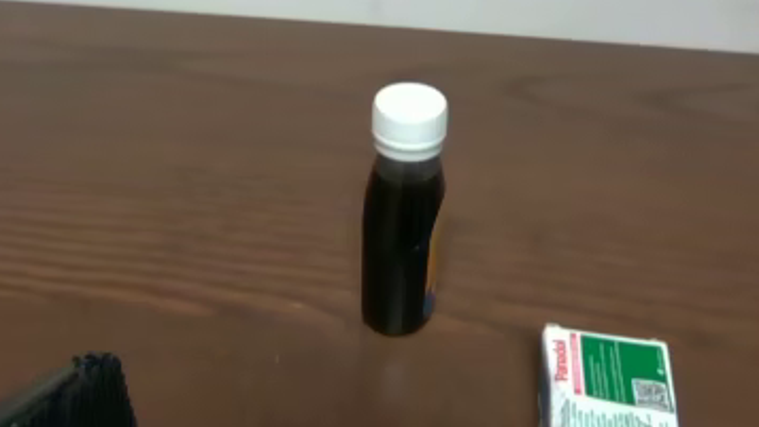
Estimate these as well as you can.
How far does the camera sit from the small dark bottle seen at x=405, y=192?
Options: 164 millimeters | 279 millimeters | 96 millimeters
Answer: 279 millimeters
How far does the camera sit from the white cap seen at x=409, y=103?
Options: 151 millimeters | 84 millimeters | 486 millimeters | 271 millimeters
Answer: 271 millimeters
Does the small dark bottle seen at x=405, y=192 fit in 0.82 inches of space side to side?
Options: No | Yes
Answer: No
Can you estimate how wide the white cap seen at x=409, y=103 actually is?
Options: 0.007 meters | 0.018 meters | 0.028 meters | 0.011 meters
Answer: 0.028 meters
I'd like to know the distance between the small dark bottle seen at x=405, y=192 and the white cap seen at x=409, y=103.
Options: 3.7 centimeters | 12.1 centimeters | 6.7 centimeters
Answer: 3.7 centimeters
